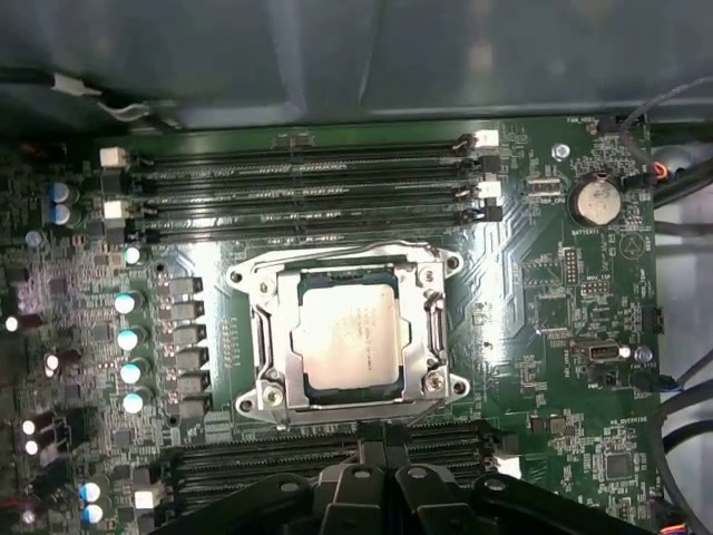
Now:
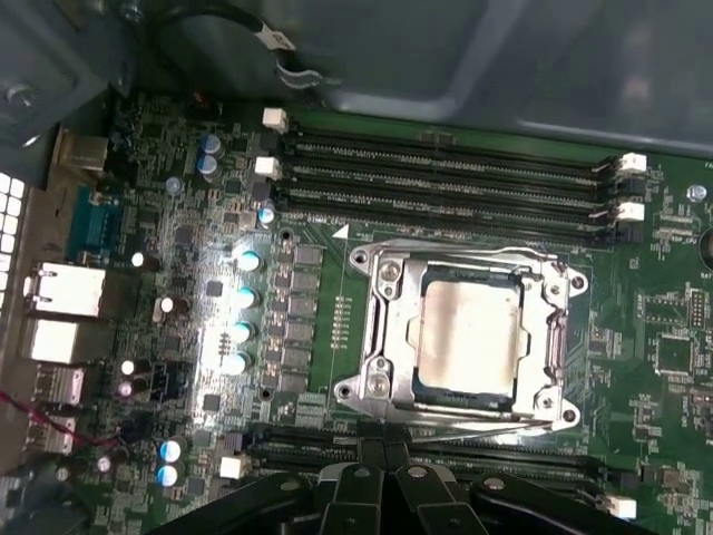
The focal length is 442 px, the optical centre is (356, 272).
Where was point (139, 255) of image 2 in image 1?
[12, 319]
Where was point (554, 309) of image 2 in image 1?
[431, 293]
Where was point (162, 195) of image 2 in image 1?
[25, 250]
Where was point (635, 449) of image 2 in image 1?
[525, 405]
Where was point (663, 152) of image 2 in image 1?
[525, 114]
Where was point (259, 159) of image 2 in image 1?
[106, 204]
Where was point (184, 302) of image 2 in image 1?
[74, 351]
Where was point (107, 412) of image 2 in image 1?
[25, 466]
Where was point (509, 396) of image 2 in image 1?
[398, 383]
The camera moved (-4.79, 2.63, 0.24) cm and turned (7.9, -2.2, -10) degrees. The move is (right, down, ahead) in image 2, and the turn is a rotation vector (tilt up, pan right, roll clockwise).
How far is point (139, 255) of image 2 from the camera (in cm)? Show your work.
Match in image 1: (12, 319)
Lens distortion: small
Corrected for the turn = (12, 319) rotated by (-7.9, 2.2, 10) degrees = (26, 320)
Shift in x = 26 - 139 = -113 px
Pixels from centre = 26 - 356 = -330 px
Depth = (focal length * move right - pixels from centre * move ahead) / shift = (442 * (-4.79) - (-330) * 0.24) / (-113) = (-2117.18 - (-79.2)) / (-113) = -2037.98 / (-113) = 18.0 cm
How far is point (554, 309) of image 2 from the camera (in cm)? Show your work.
Match in image 1: (431, 293)
Lens distortion: small
Corrected for the turn = (431, 293) rotated by (-7.9, 2.2, 10) degrees = (440, 370)
Shift in x = 440 - 554 = -114 px
Pixels from centre = 440 - 356 = 84 px
Depth = (focal length * move right - pixels from centre * move ahead) / shift = (442 * (-4.79) - 84 * 0.24) / (-114) = (-2117.18 - 20.16) / (-114) = -2137.34 / (-114) = 18.7 cm
